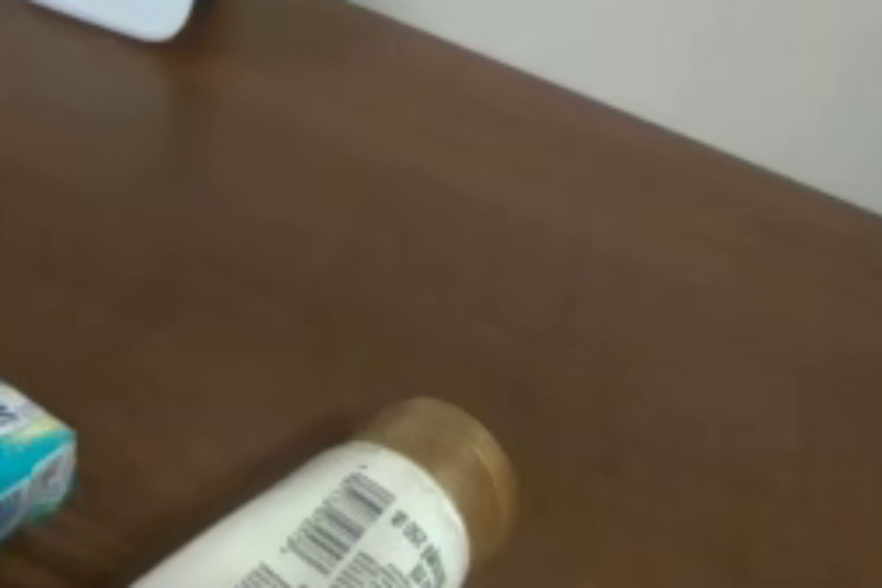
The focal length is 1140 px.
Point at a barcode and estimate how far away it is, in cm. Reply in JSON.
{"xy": [330, 533], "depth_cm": 25.9}
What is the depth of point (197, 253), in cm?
40.3
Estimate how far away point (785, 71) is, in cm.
61.4
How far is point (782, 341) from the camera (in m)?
0.485
